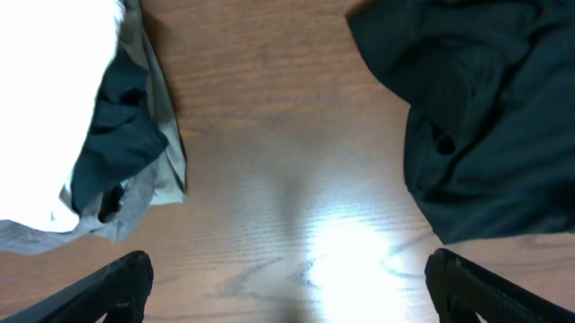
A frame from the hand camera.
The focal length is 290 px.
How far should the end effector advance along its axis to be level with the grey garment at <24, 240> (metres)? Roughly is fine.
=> 0.17
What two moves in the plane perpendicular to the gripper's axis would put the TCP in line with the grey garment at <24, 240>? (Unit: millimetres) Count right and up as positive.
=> [-283, -140]
